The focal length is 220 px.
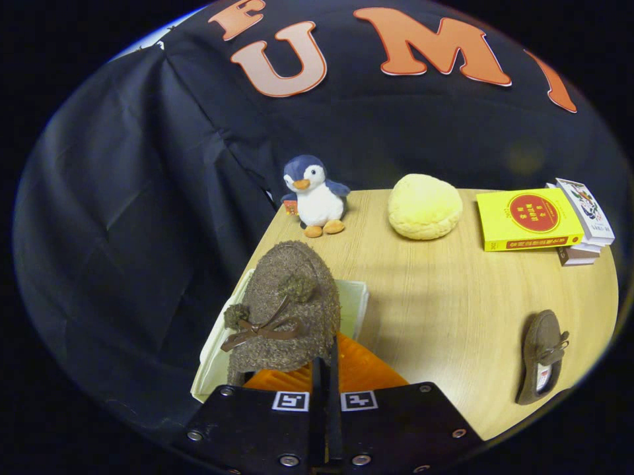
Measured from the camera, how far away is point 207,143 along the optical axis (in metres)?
0.733

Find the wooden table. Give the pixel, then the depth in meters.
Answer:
(445, 310), 0.327 meters

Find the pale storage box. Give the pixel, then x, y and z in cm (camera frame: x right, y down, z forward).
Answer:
(354, 302), at (4.3, 8.4, 23.3)

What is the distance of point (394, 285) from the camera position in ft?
1.321

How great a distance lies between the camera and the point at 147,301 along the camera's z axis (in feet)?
1.858

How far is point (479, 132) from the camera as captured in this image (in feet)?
1.276

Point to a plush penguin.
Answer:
(315, 196)

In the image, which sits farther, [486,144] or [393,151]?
[393,151]

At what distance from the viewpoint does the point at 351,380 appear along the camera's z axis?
7.7 cm

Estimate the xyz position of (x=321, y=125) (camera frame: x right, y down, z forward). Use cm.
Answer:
(1.2, -41.3, 60.6)

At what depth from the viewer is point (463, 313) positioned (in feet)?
1.005

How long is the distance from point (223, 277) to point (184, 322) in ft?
1.002

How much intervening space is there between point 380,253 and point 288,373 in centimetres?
41.4

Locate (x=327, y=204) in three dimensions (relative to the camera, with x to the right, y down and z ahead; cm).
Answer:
(2.6, -9.1, 51.8)

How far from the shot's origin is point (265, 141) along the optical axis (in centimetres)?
75.8

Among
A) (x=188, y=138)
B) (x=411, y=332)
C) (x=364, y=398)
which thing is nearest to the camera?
(x=364, y=398)

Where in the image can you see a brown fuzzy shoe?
[284,310]

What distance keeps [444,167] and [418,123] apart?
171 mm

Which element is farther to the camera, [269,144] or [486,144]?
[269,144]

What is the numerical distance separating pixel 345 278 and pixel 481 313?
0.296m

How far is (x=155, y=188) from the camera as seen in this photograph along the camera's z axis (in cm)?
63.7

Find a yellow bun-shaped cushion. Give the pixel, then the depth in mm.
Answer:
(424, 206), 385 mm
